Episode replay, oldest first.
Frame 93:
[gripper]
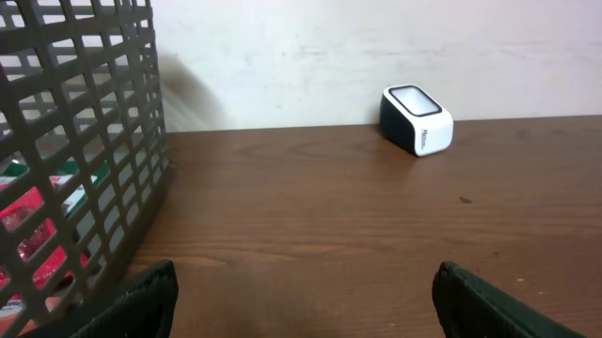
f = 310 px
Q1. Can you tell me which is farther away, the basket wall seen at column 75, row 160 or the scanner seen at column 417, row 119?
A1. scanner

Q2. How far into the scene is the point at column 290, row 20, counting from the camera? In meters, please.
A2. 0.527

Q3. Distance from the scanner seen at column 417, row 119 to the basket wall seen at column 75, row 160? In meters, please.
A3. 0.449

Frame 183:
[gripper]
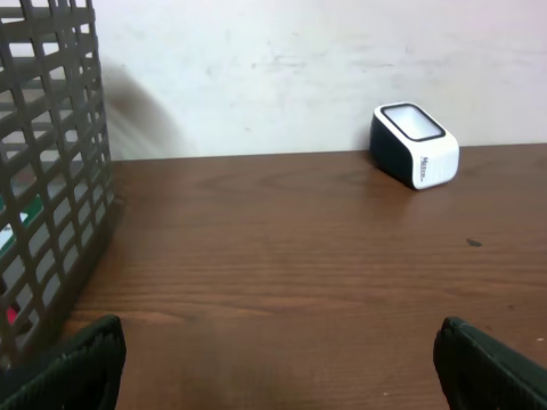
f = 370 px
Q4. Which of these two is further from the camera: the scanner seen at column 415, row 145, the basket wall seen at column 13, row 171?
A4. scanner

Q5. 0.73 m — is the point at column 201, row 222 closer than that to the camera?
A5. yes

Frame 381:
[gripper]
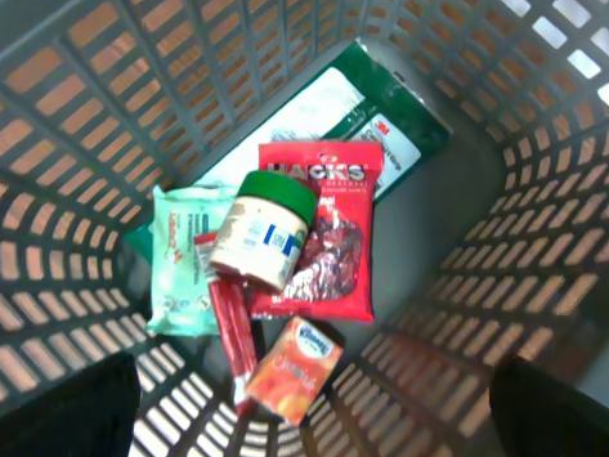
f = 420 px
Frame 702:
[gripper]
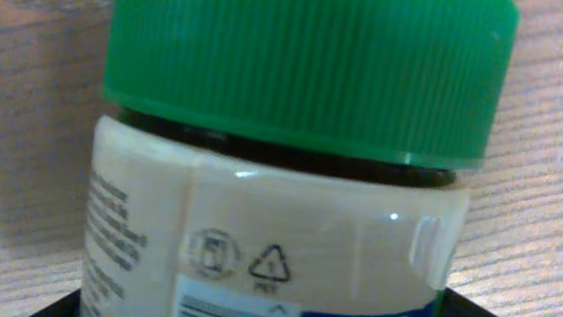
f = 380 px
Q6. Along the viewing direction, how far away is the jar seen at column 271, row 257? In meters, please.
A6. 0.053

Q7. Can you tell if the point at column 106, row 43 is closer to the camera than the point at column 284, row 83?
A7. no

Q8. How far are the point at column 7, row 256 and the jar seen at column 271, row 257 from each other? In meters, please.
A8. 0.095

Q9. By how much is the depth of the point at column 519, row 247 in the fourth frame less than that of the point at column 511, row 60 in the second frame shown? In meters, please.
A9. 0.459

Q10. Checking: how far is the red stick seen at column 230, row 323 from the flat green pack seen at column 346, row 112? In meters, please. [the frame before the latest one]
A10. 0.232

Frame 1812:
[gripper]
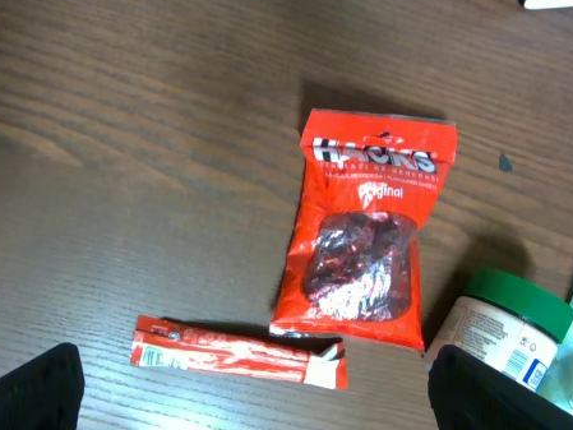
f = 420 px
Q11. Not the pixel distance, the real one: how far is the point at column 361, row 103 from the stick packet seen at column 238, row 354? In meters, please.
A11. 0.203

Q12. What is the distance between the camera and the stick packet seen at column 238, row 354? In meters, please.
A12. 0.286

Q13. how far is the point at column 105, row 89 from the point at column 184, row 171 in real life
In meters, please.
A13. 0.077

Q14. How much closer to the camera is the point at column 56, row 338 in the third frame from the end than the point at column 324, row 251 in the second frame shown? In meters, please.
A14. 0.149

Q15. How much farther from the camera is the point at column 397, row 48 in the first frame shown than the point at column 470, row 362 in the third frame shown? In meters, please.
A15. 0.342

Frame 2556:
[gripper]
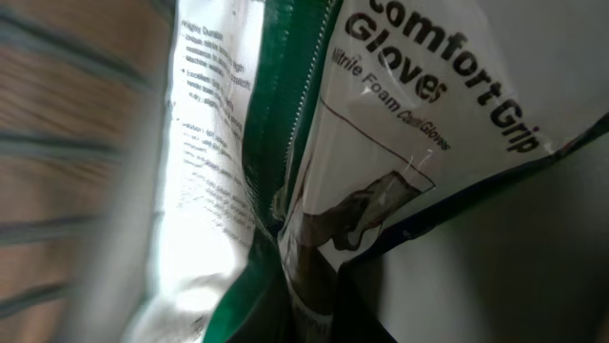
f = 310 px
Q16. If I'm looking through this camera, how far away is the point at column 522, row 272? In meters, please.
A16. 0.145

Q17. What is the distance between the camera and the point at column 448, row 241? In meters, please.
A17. 0.149

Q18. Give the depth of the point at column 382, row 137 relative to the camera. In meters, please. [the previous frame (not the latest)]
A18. 0.287

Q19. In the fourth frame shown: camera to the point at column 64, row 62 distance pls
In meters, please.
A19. 0.096

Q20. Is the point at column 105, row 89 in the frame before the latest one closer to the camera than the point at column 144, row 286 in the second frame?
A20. yes

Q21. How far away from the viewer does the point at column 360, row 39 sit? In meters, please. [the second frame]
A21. 0.548

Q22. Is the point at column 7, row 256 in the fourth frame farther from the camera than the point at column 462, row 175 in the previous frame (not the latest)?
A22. no

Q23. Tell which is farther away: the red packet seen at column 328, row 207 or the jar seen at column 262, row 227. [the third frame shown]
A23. red packet

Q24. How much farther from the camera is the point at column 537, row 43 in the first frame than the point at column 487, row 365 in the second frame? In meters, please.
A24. 0.516

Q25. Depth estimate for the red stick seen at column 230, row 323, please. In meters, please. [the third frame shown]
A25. 0.356

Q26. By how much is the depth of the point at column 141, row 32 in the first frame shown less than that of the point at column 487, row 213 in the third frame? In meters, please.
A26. 0.098

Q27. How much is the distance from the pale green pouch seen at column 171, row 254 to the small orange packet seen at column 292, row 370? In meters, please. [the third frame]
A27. 0.142

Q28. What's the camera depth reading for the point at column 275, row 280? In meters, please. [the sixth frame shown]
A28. 0.081

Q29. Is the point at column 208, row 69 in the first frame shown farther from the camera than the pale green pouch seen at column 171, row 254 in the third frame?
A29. yes

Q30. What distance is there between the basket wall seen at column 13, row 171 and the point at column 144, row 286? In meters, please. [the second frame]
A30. 0.168

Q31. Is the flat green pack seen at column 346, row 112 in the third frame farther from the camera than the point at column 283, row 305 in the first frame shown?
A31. yes

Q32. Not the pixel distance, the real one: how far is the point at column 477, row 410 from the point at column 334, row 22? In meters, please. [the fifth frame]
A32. 0.292

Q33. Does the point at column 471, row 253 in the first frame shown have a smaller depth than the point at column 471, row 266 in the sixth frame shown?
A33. no

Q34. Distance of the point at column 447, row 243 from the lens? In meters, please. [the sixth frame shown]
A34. 0.149

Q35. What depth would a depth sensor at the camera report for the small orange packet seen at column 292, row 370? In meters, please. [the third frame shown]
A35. 0.345

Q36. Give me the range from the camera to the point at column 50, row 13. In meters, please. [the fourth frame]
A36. 0.094

